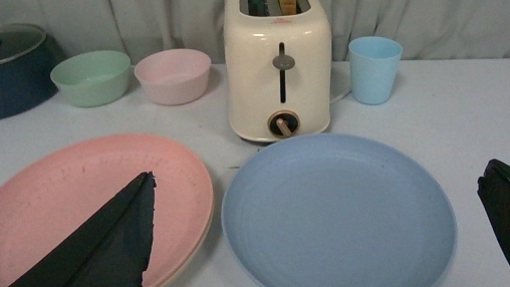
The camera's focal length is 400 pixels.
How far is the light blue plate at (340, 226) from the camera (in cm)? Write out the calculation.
Physical size ≈ 21.9 cm
Opposite edges: (228, 188), (449, 261)
Size in the image = sqrt((449 - 228)^2 + (261 - 188)^2) = 233 px
Depth = focal length * physical size / size in the image = 400 * 21.9 / 233 = 37.6 cm
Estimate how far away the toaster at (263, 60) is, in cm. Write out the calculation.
Physical size ≈ 12.6 cm
Opposite edges: (226, 60), (330, 60)
Size in the image = 330 - 226 = 104 px
Depth = focal length * physical size / size in the image = 400 * 12.6 / 104 = 48.5 cm
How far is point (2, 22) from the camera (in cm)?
67.4
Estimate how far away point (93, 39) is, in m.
0.70
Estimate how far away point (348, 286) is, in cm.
34.8
